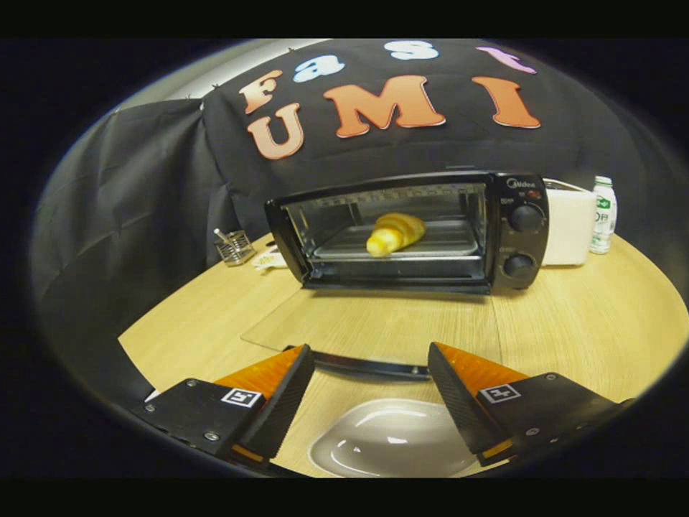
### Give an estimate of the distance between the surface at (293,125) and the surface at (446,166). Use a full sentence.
Measured in 3D, the distance from the surface at (293,125) to the surface at (446,166) is 50.5 centimetres.

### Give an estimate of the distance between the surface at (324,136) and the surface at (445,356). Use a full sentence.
Measured in 3D, the distance from the surface at (324,136) to the surface at (445,356) is 74.1 centimetres.

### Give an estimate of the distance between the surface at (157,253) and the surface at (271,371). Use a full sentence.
Measured in 3D, the distance from the surface at (157,253) to the surface at (271,371) is 98.0 centimetres.

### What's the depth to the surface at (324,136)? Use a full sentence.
As far as I can tell, the surface at (324,136) is 67.8 centimetres from the camera.

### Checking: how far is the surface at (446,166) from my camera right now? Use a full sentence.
The surface at (446,166) lies at roughly 58.3 centimetres from the camera.

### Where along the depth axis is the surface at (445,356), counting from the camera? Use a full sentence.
Looking through the camera, the surface at (445,356) is about 11.1 centimetres away.

